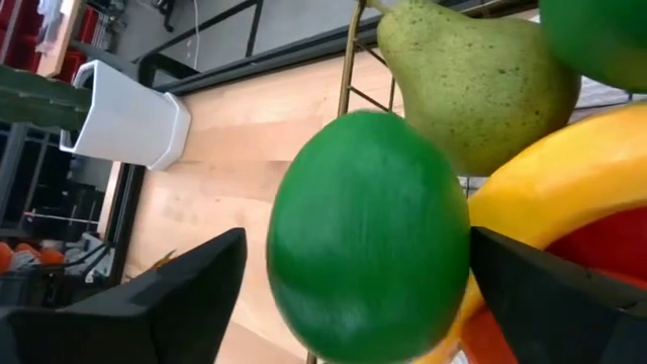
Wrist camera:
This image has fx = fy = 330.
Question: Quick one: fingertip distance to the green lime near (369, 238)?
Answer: From the fingertips, the distance to the green lime near (369, 238) comes to 26 millimeters.

